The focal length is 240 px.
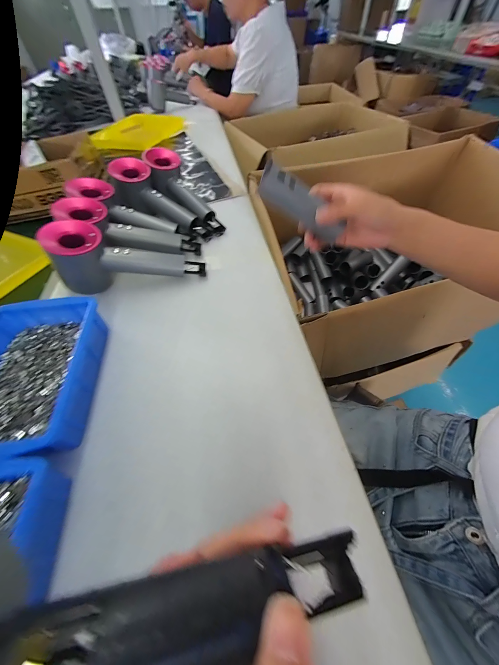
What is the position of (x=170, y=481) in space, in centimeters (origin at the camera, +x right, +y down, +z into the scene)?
(-8.3, 15.6, 25.3)

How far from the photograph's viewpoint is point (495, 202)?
645 millimetres

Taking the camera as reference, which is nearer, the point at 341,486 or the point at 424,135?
the point at 341,486

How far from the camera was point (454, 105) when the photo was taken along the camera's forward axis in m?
1.816

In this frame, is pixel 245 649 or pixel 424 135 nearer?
pixel 245 649

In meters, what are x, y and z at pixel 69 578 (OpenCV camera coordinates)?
(-0.119, 0.163, 0.160)

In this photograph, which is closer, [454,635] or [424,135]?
[454,635]

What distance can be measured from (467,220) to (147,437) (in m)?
0.972

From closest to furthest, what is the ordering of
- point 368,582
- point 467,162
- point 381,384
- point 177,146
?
point 368,582, point 467,162, point 177,146, point 381,384

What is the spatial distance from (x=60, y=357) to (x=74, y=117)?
1.201 meters

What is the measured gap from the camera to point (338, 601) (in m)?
0.119

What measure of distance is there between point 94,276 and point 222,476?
1.238 feet

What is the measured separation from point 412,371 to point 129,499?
100.0 cm

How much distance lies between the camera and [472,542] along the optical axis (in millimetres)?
262

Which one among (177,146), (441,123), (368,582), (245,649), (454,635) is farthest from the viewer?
(441,123)

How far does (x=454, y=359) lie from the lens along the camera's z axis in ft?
2.823

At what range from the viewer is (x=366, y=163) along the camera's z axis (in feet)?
2.085

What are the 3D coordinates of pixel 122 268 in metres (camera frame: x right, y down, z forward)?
(-0.209, -0.104, 0.395)

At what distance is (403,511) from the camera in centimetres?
31.7

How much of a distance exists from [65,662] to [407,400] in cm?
108.5

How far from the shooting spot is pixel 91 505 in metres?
0.215

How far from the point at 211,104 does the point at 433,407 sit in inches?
61.64

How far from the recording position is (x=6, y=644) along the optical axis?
84mm
